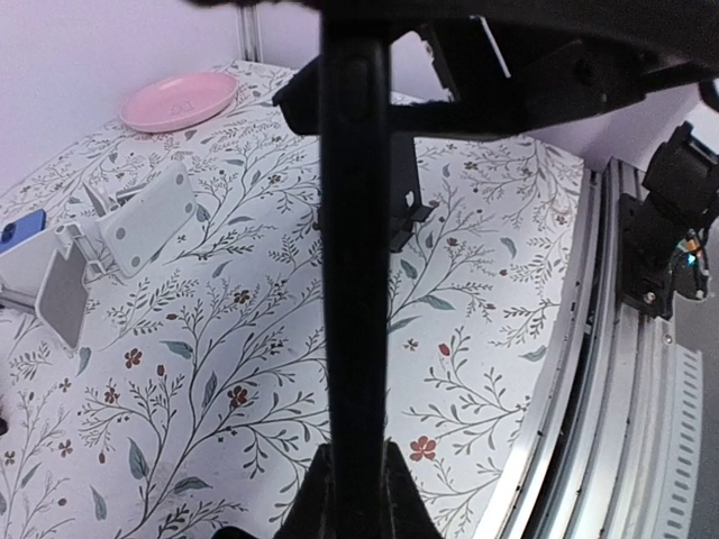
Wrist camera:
Distance of pixel (645,371) from the lens?
It's roughly 0.259 meters from the lens.
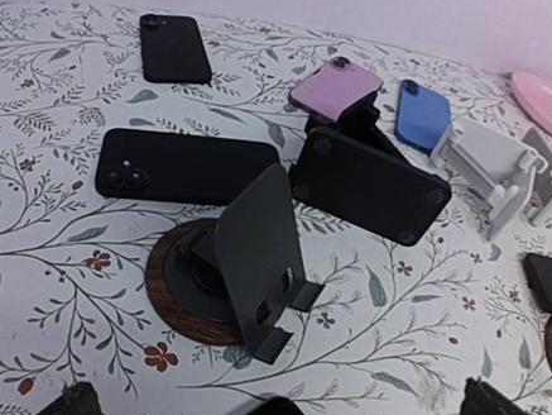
Distance of pixel (222,184) from the lens?
It's roughly 0.326 meters from the lens.
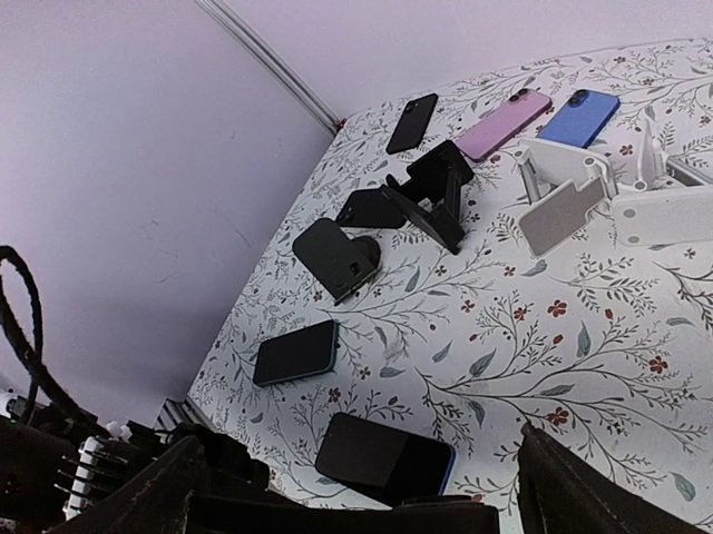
Distance of pixel (210,49) from the lens?
It's roughly 0.678 meters from the lens.
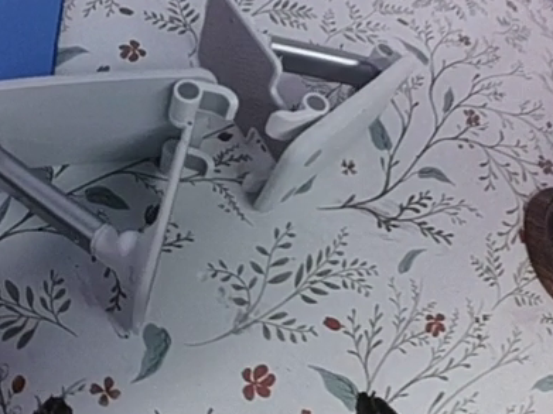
Distance of pixel (10,182) from the lens?
It's roughly 0.176 meters from the lens.
